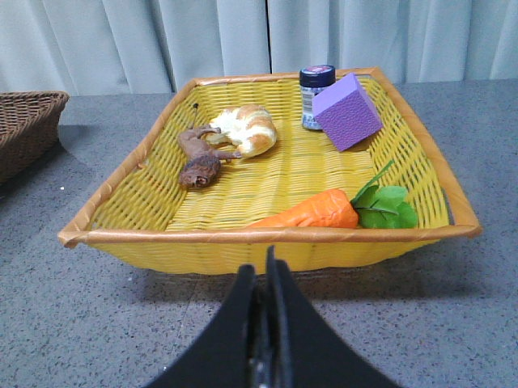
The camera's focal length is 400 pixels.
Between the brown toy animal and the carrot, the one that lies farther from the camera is the brown toy animal.
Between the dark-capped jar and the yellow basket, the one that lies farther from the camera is the dark-capped jar.
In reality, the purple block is 6.3cm wide.
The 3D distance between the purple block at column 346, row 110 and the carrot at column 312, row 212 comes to 18.3cm.
